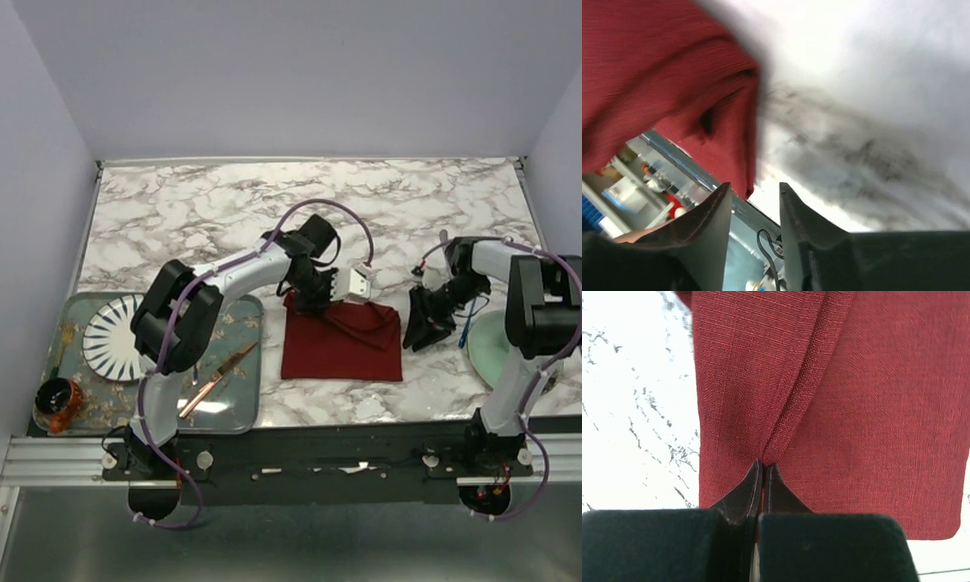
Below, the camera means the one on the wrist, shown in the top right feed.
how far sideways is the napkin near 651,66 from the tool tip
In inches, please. 1.2 in left
